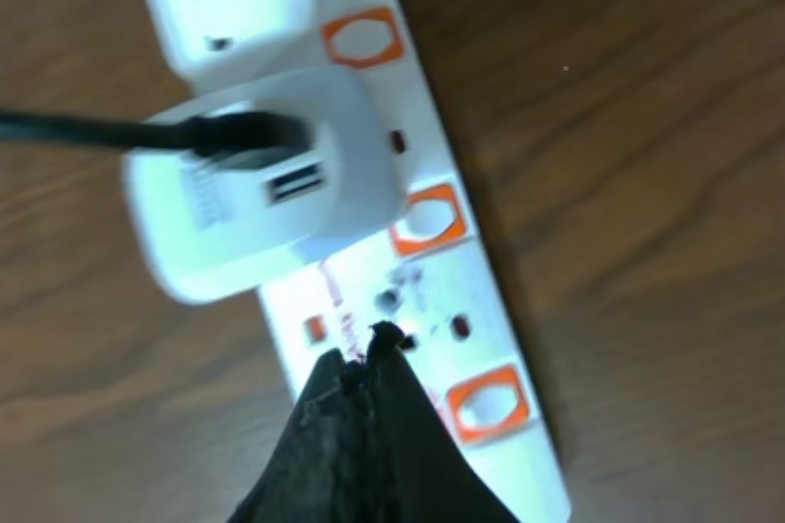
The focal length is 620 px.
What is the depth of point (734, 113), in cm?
18.1
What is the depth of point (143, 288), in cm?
21.5
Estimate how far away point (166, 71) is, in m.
0.21
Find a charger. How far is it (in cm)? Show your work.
Location: (242, 217)
Opposite edges: (136, 222), (387, 139)
Apparent size = √((387 − 136)² + (222 − 139)²) = 264 px
Real size ≈ 6.6 cm
Depth = focal length × real size ÷ apparent size = 620 × 6.6 ÷ 264 = 15.5 cm
